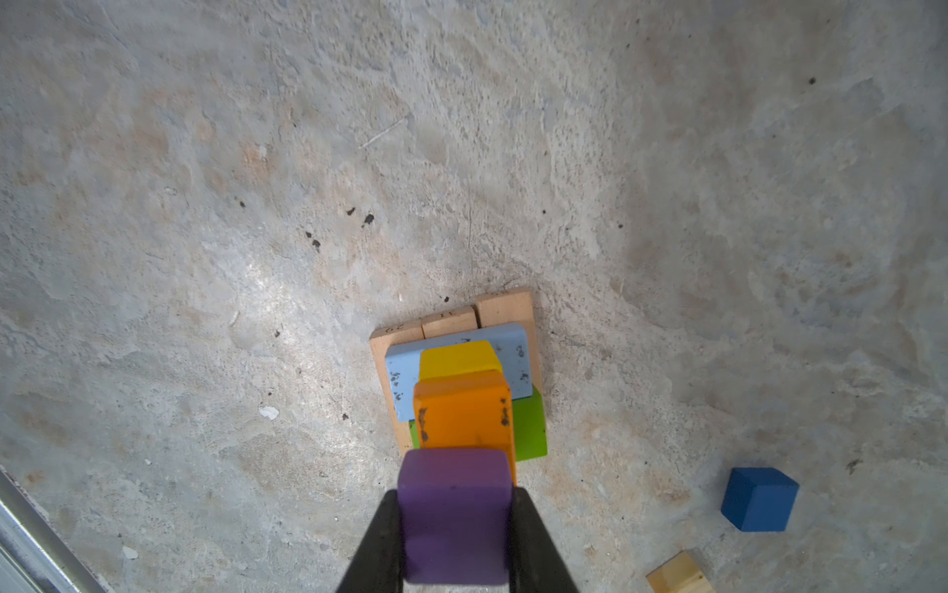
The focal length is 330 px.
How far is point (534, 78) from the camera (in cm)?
14.5
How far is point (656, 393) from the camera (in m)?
0.186
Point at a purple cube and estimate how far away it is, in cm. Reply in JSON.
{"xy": [455, 513], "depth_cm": 8.4}
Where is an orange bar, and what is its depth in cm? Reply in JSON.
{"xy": [464, 410], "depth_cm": 9.7}
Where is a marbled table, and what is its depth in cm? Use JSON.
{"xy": [205, 205], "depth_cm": 14.5}
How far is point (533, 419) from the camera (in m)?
0.149
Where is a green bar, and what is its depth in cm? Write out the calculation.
Position in the image: (531, 426)
Edge pixels: (527, 398), (532, 458)
Size in pixels = sqrt((532 - 527)^2 + (458 - 398)^2) = 60 px
Real size: about 2.8 cm
Distance from the camera = focal length * real size / size in pixels = 330 * 2.8 / 60 = 15.4 cm
